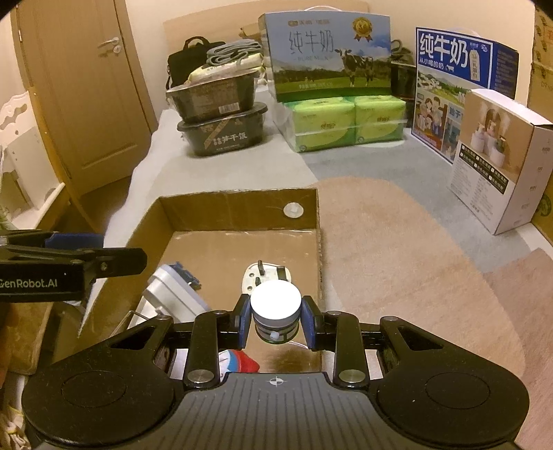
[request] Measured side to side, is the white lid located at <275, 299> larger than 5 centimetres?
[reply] No.
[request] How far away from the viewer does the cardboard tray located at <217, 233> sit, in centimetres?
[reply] 35.0 centimetres.
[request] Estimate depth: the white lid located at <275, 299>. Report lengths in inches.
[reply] 5.2 inches.
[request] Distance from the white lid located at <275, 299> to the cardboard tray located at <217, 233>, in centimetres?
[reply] 23.5 centimetres.
